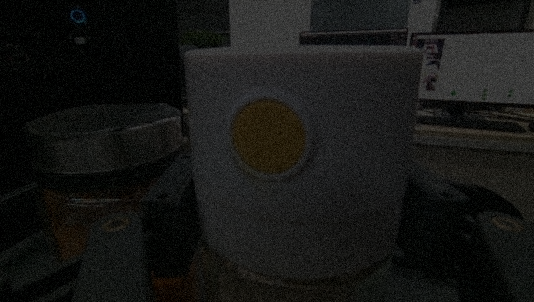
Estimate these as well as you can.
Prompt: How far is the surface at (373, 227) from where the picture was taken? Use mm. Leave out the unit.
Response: 68

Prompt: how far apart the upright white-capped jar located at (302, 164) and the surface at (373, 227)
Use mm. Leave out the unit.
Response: 27

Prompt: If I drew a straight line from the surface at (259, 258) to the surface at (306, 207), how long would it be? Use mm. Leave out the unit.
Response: 19

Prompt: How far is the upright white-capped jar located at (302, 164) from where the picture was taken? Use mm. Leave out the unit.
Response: 58

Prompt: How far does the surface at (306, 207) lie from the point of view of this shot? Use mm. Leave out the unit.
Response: 62

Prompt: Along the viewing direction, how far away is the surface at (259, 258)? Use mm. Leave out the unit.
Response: 68

